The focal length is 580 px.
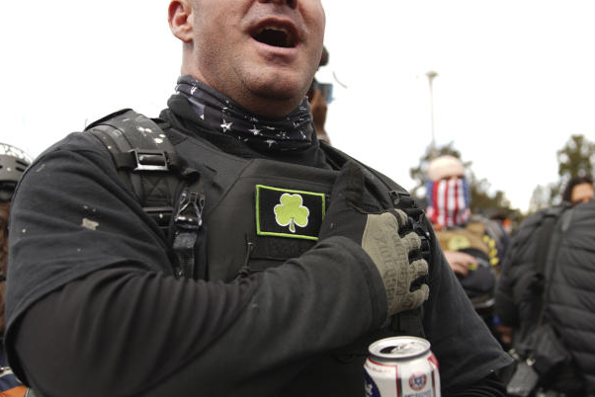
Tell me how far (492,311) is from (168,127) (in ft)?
14.3

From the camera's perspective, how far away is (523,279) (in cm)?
397

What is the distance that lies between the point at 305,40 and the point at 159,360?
1.11 m

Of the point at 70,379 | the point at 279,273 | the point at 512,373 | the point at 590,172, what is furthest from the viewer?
the point at 590,172

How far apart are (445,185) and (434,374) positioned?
4740 mm

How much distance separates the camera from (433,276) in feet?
5.83

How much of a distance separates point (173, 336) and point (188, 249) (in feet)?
0.94

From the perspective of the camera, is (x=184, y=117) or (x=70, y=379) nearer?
(x=70, y=379)

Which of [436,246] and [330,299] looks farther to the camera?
[436,246]

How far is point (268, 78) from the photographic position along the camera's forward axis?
5.41ft

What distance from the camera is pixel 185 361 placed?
3.42ft

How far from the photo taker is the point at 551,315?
3743 millimetres

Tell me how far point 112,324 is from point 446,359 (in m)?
1.09

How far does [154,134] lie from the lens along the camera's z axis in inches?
57.8

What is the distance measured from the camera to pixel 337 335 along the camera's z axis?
1.15 metres

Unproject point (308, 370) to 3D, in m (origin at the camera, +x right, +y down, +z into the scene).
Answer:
(0.03, 0.41, 1.39)

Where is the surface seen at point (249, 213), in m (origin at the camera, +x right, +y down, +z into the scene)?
(-0.12, 0.04, 1.43)

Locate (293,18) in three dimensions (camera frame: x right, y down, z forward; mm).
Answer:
(-15, -537, 1736)

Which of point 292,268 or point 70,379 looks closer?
point 70,379

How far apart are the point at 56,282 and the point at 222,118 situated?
76 centimetres

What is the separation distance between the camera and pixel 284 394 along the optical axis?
1.35 meters

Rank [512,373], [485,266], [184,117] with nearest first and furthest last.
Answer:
[184,117] < [512,373] < [485,266]

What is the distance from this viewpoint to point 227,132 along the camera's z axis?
1.68m
